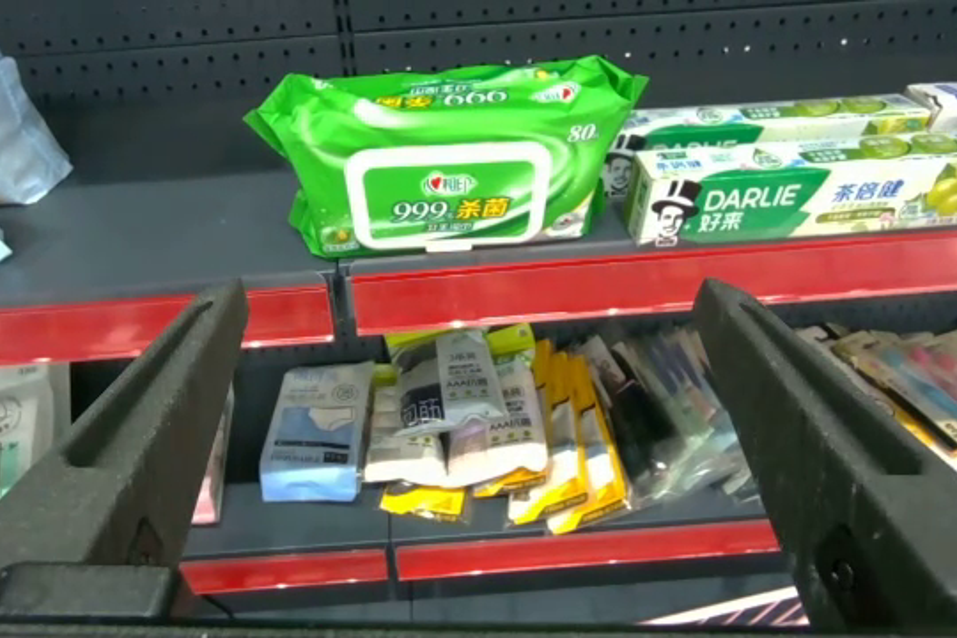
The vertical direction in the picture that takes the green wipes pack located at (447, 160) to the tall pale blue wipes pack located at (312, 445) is down.
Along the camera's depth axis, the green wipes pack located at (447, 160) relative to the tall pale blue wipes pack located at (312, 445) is closer.
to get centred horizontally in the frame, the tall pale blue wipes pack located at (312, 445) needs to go right.
